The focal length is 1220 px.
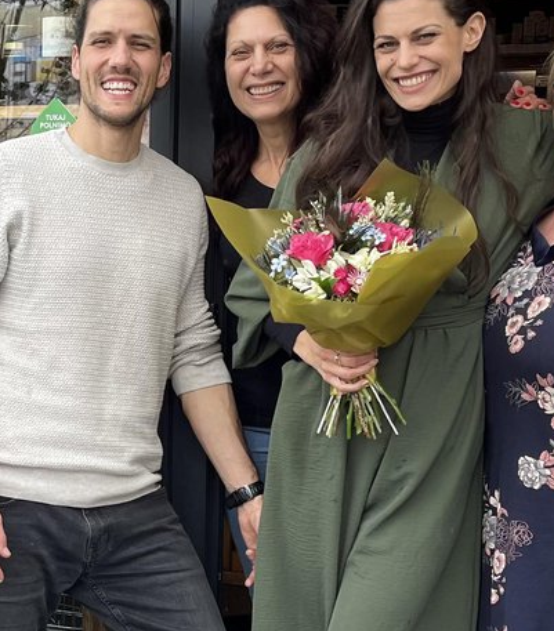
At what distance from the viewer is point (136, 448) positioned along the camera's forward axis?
2488mm

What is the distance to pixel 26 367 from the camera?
2403 mm

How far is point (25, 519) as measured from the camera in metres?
2.39

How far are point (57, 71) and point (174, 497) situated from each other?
1.12m

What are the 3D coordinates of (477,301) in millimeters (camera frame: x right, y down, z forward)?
(384, -26, 2335)

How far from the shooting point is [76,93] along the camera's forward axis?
3.14 m

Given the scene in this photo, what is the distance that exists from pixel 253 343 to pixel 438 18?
775 millimetres

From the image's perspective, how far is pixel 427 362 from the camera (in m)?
2.32

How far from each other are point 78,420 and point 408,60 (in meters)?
0.94

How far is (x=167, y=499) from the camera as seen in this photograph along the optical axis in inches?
107

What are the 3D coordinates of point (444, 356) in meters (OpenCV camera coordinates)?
(0.32, 0.08, 2.32)

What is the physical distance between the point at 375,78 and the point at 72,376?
83 centimetres

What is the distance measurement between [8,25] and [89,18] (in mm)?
776

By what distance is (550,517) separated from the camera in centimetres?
223

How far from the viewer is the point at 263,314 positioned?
2552 millimetres

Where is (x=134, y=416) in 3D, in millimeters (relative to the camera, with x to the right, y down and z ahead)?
(-288, 206, 2488)

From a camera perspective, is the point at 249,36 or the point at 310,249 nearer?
the point at 310,249

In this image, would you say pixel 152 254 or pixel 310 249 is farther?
pixel 152 254

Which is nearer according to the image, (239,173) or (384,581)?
(384,581)

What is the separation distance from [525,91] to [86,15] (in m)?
0.90

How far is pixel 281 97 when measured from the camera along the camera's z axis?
2.64 meters
